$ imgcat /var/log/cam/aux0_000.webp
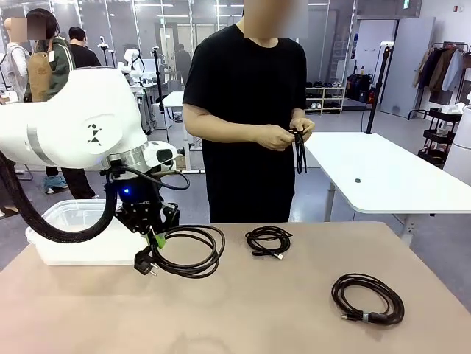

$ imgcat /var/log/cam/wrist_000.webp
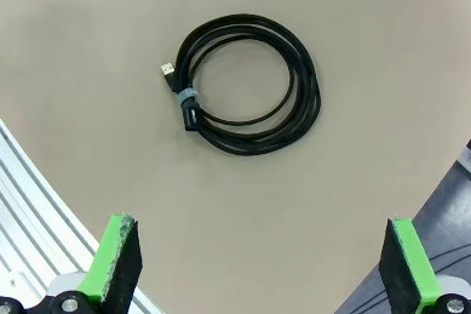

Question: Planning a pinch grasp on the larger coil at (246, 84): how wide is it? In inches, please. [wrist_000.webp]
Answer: 5.8 inches

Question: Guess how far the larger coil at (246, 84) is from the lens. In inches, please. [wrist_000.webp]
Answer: 18.7 inches

